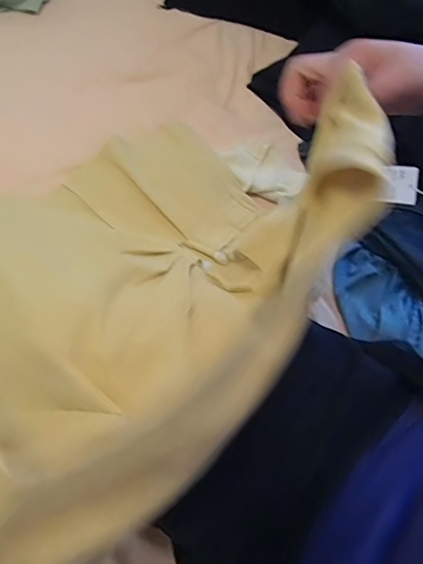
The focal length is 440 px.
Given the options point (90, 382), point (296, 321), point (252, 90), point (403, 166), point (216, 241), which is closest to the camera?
point (296, 321)

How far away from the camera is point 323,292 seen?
23.27 inches

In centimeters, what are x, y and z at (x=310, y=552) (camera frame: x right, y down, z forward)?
(6.4, 17.7, 34.9)

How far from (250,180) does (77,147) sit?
0.871ft

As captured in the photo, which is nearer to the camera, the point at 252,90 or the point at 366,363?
the point at 366,363

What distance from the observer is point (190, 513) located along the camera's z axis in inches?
17.30

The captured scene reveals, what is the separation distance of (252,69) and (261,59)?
27 mm

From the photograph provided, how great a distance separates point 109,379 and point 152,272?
0.139 m

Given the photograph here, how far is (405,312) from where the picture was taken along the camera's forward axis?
0.561m

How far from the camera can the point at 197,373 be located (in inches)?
14.30

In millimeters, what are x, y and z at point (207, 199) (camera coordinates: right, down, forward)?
(-7, -113, 582)

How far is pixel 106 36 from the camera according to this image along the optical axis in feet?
2.299

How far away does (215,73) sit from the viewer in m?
0.694

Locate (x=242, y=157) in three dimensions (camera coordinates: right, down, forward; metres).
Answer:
(0.044, -0.185, 0.632)

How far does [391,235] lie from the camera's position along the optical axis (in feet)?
1.954

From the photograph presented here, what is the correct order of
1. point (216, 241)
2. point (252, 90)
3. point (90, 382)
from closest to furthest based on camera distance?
point (90, 382)
point (216, 241)
point (252, 90)

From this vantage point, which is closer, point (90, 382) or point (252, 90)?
point (90, 382)

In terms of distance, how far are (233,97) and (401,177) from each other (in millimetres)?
279

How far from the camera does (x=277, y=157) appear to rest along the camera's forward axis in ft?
2.103

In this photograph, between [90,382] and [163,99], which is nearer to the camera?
[90,382]

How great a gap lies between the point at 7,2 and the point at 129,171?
17.30 inches

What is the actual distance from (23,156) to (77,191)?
13.1 centimetres

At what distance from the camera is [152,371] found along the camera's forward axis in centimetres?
37.3
